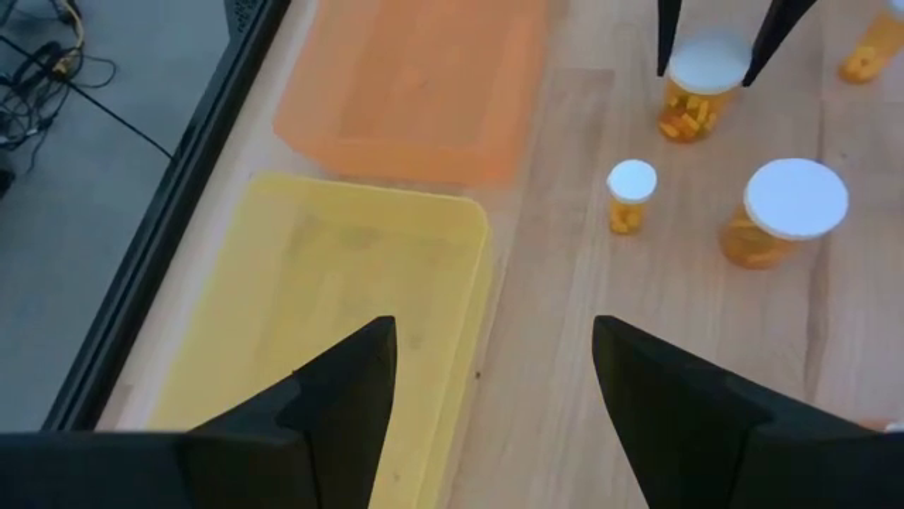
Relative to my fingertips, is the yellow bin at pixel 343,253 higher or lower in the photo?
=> higher
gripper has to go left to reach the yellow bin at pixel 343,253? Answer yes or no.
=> yes
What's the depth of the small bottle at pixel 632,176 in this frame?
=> ~266 millimeters
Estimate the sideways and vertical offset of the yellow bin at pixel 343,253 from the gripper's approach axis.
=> left 101 millimeters, then down 66 millimeters
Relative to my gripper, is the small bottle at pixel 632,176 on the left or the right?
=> right
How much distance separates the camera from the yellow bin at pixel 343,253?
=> ~366 millimeters
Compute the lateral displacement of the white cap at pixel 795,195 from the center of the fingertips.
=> right 166 millimeters
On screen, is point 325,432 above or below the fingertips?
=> below
